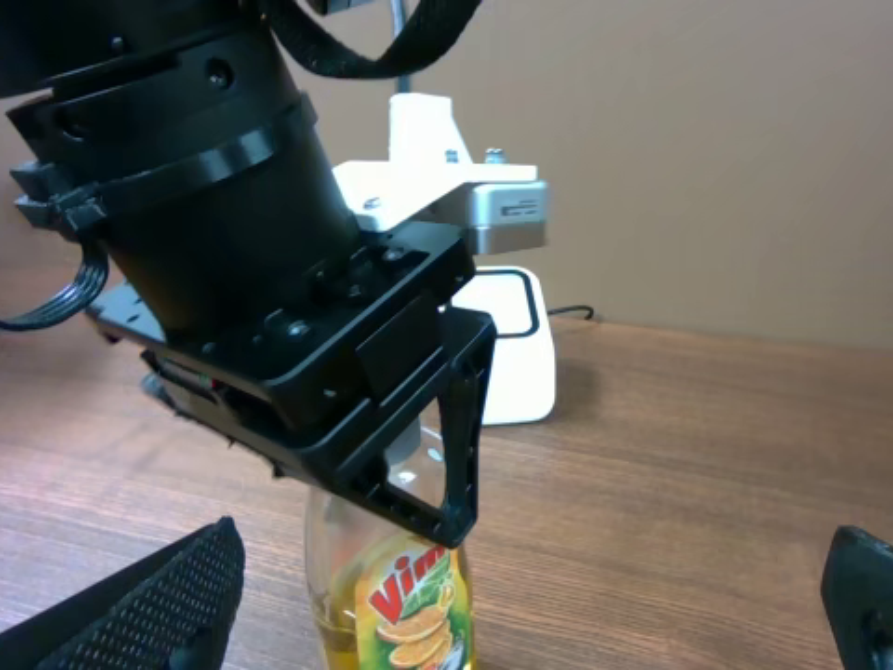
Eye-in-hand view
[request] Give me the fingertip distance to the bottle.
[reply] 130 mm
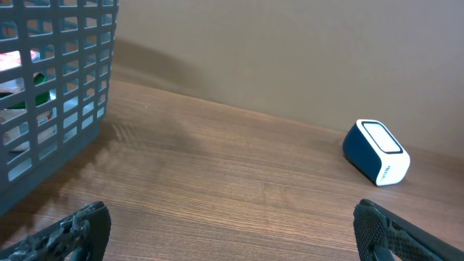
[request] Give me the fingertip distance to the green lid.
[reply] 256 mm
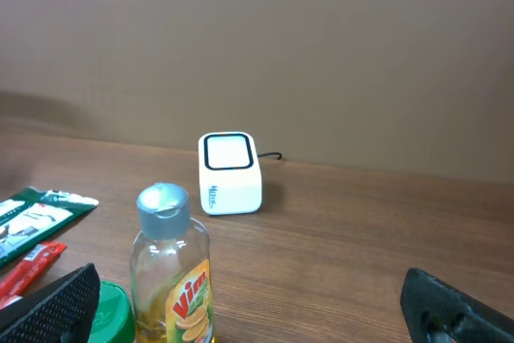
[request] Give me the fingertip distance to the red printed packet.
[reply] 379 mm
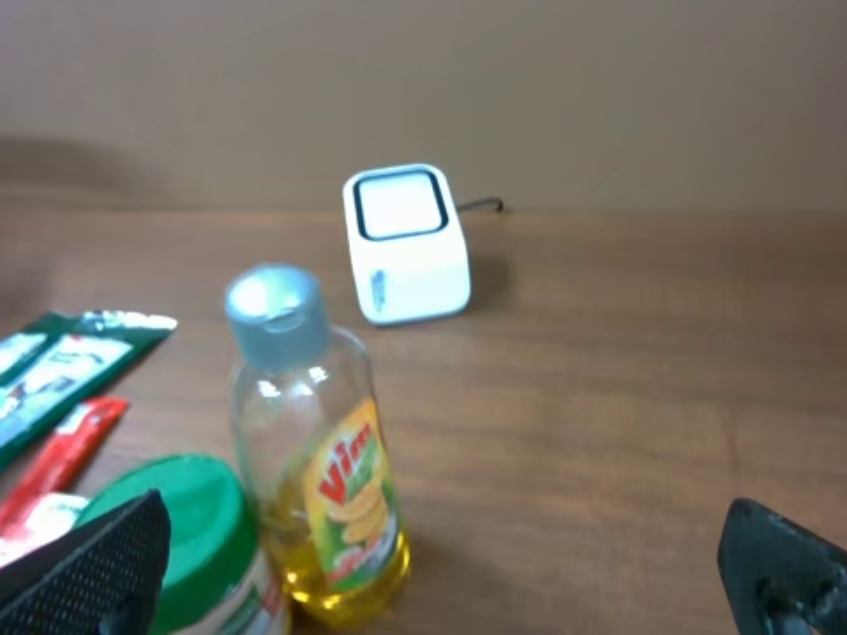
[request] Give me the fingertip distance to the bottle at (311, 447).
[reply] 119 mm
